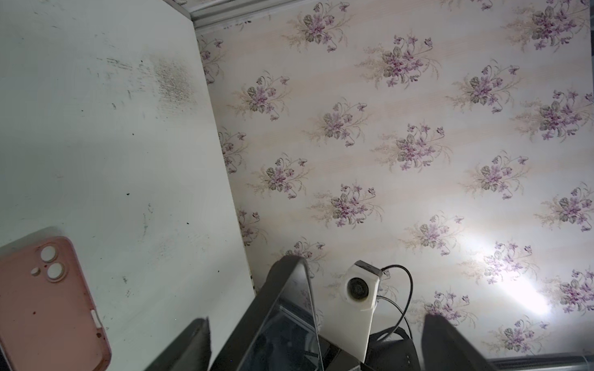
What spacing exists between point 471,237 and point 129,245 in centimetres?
78.4

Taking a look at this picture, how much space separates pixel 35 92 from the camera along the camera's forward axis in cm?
30.8

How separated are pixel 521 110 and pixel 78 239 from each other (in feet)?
2.98

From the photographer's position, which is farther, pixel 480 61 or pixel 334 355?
pixel 480 61

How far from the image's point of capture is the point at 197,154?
0.59 metres

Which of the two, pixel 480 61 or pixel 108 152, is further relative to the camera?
pixel 480 61

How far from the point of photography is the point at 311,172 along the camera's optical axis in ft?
2.52

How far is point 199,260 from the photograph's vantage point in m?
0.54

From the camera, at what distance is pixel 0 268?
10.21 inches

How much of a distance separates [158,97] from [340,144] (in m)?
0.44

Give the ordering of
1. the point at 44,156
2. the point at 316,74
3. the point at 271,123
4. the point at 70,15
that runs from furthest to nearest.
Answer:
the point at 271,123
the point at 316,74
the point at 70,15
the point at 44,156

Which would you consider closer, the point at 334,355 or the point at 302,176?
the point at 334,355

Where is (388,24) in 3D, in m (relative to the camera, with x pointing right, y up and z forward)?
(0.233, 0.379, 0.660)

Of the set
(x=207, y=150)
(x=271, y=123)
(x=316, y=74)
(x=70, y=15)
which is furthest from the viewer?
(x=271, y=123)

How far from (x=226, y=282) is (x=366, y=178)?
16.80 inches

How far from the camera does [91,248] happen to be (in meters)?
0.34

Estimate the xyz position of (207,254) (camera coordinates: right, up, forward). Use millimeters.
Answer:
(-175, -127, 569)

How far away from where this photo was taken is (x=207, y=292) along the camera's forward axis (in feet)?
1.80

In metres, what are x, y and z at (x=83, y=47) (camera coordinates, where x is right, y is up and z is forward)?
(-0.273, 0.167, 0.370)

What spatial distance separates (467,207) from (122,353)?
775 millimetres

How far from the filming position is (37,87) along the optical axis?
1.020ft

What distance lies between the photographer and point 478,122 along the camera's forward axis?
2.201 ft

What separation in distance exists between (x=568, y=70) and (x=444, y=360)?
2.900 feet
